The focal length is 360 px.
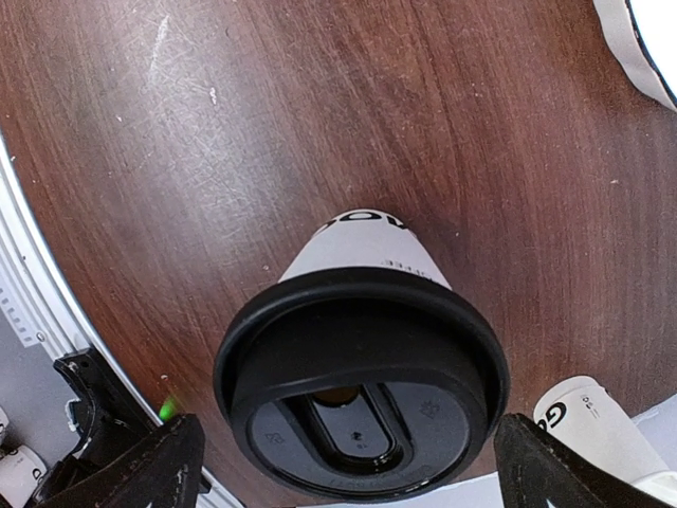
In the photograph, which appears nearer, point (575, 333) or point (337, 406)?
point (337, 406)

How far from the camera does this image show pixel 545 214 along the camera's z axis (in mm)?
181

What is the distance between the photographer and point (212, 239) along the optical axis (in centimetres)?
20.0

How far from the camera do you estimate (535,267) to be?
0.19 m

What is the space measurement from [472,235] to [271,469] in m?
0.15

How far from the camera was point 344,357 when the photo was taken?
3.00 inches

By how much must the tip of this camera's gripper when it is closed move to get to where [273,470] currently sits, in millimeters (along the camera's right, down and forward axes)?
(-23, 12, 2)

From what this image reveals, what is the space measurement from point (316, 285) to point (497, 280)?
0.15 metres

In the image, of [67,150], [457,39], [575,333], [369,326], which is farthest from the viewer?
[575,333]

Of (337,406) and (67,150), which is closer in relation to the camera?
(337,406)

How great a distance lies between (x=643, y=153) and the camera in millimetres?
160

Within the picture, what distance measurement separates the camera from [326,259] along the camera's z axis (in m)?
0.11

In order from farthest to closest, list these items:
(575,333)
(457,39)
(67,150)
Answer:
1. (575,333)
2. (67,150)
3. (457,39)

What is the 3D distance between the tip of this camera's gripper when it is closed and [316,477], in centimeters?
1.8

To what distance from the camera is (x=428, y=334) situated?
83 mm

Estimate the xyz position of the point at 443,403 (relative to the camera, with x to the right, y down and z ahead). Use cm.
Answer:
(2.4, 3.6, 7.8)

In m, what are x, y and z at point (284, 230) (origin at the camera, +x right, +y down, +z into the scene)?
(-0.033, -0.012, 0.195)

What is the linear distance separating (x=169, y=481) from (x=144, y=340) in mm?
191

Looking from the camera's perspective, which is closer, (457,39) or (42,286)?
(457,39)

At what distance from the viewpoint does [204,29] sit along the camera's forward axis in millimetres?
154

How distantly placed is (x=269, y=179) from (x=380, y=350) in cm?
13.2

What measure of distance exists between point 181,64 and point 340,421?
0.18 meters

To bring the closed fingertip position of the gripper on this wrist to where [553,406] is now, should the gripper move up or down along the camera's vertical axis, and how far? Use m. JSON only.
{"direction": "down", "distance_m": 0.059}

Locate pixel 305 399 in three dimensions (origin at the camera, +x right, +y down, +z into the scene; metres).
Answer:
(-0.010, 0.037, 0.085)

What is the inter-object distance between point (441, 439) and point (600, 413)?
0.617 feet

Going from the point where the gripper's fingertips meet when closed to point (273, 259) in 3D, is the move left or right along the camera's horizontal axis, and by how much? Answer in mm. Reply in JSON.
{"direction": "left", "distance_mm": 42}

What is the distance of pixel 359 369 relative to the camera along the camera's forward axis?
0.240 feet
